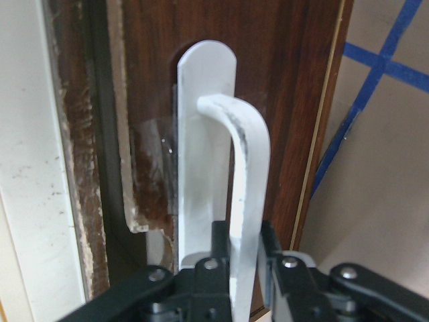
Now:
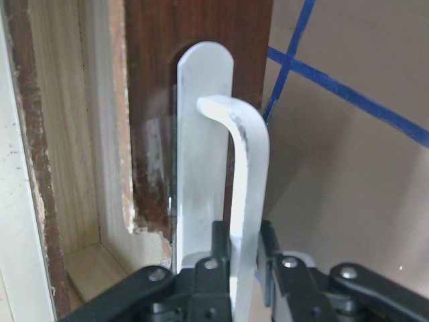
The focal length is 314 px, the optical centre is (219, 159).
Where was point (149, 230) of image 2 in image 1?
moved
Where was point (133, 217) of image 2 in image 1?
moved
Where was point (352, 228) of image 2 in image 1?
out of view
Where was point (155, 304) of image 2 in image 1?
on the gripper
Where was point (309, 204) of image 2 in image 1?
[401, 237]
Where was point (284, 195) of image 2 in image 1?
[364, 224]
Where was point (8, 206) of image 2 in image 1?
[48, 261]
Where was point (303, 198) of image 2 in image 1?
[393, 230]
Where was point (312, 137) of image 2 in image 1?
[411, 158]
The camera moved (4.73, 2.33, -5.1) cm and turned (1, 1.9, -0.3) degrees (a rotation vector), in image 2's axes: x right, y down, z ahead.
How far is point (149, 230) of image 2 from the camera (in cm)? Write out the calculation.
In image 1: it moved, so can't triangulate
Depth ≈ 14.8 cm
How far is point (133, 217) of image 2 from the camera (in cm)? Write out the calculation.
In image 1: it moved, so can't triangulate
Depth ≈ 14.1 cm
